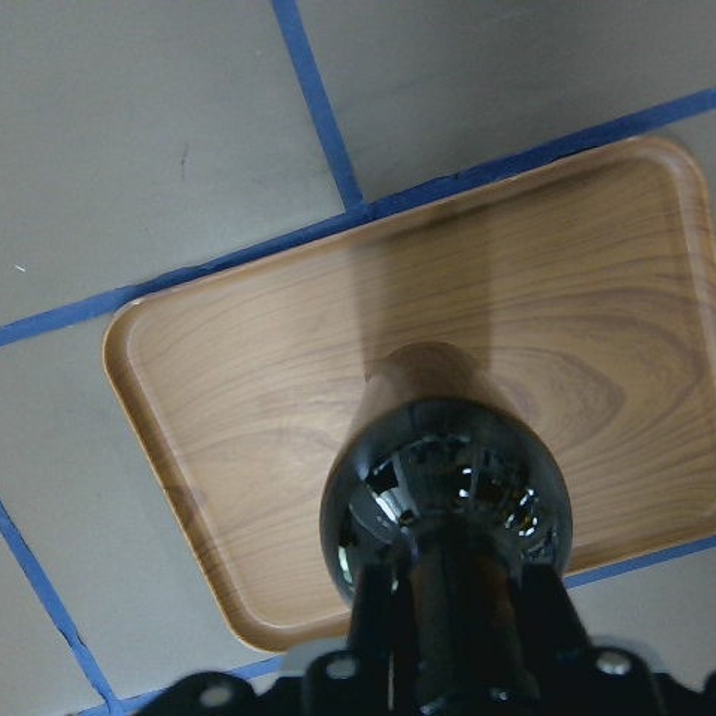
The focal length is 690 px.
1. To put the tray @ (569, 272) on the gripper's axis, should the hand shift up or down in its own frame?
Go up.
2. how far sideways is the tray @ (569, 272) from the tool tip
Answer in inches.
Around 2.7 inches right.
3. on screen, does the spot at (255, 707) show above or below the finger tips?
In the photo, the spot at (255, 707) is below the finger tips.
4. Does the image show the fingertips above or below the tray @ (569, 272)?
The fingertips appear below the tray @ (569, 272) in the image.
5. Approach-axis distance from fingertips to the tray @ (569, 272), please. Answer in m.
Something like 0.198 meters.
